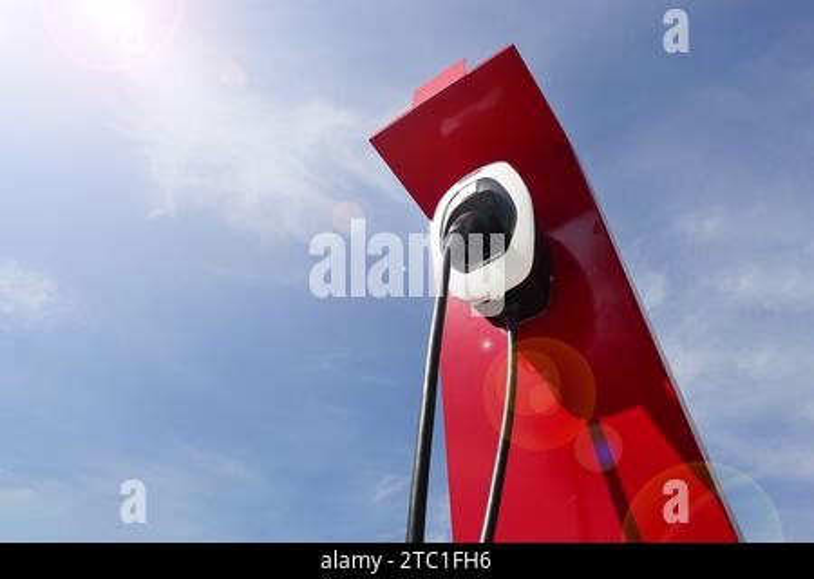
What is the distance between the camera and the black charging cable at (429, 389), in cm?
132.5
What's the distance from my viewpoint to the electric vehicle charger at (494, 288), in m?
1.616
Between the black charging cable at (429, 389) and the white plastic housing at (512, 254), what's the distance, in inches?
17.0
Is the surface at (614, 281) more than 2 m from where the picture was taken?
no
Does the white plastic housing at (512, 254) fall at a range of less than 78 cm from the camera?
no
